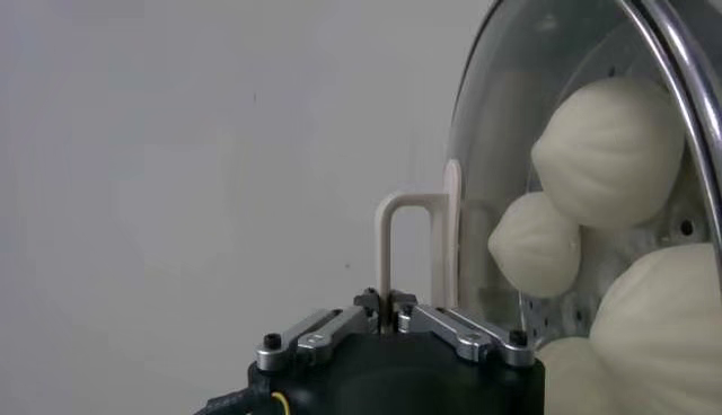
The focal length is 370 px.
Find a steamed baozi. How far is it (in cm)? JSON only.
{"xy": [607, 149], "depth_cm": 17.5}
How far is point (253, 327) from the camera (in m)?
0.54
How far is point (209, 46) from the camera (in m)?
0.51
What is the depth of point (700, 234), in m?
0.17
